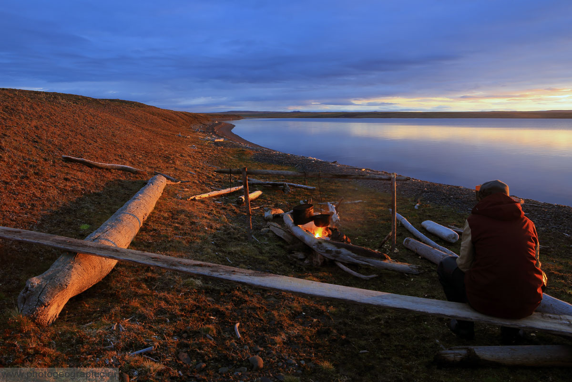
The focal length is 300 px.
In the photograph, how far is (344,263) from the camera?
22.9 feet

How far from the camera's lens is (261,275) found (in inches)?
183

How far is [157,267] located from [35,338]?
1927 millimetres

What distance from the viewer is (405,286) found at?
625 cm

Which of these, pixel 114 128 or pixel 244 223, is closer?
pixel 244 223

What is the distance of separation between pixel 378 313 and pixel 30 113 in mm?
17618

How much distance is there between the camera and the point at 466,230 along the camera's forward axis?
3.96 m

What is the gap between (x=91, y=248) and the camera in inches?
191

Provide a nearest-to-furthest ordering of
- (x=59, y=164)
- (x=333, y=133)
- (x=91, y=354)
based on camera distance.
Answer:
(x=91, y=354) → (x=59, y=164) → (x=333, y=133)

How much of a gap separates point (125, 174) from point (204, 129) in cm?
4110

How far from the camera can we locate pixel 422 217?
10.8m

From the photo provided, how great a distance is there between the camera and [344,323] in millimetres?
4848

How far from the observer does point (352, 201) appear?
42.4 feet

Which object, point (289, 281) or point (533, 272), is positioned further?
point (289, 281)

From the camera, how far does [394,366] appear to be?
394 centimetres

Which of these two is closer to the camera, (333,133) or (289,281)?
(289,281)

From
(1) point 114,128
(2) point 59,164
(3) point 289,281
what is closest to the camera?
(3) point 289,281

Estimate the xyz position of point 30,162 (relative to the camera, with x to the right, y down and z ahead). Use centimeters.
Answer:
(-800, -89, 948)

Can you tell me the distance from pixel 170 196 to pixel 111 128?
1288 cm

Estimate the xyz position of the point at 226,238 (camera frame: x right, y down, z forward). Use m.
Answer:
(-1.57, 1.26, 7.97)

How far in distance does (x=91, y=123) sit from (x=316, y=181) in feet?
47.1

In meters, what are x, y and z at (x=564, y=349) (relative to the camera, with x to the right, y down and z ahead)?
(3.44, 1.95, 3.75)

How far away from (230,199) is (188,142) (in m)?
17.9
